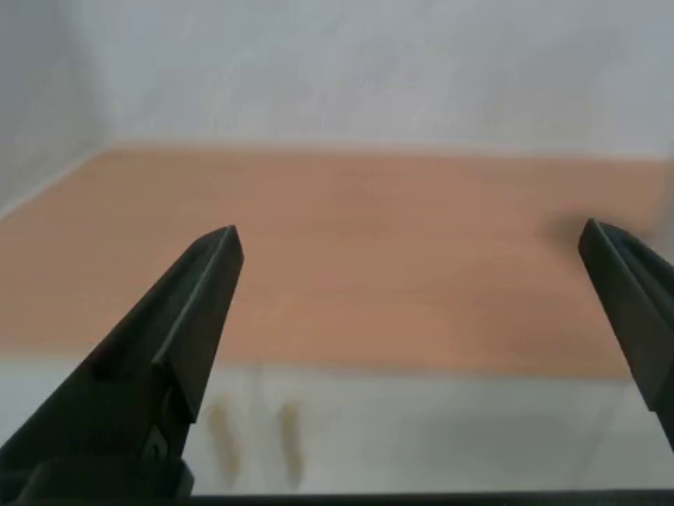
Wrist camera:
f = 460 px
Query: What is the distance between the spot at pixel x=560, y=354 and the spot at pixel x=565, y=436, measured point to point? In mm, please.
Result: 143 mm
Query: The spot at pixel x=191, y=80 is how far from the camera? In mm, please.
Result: 882 mm
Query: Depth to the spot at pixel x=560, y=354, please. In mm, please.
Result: 420 mm
